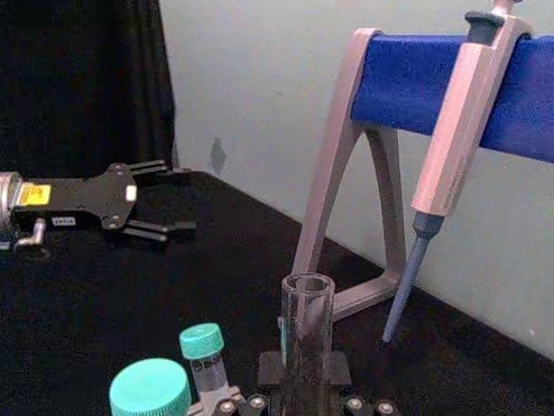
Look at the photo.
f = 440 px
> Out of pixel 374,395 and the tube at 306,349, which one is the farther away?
Pixel 374,395
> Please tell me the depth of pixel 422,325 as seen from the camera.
43.1 cm
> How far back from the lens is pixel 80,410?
33.5 cm
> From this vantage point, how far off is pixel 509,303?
41.3 cm
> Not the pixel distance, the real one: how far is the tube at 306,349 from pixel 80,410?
28.1 cm
